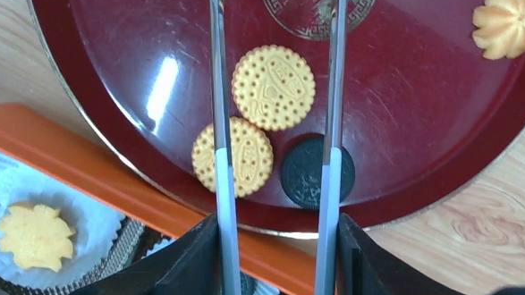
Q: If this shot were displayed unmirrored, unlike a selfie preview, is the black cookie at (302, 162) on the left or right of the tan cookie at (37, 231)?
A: right
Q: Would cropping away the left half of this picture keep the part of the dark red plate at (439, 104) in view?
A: yes
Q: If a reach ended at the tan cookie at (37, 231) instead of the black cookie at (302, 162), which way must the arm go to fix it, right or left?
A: right
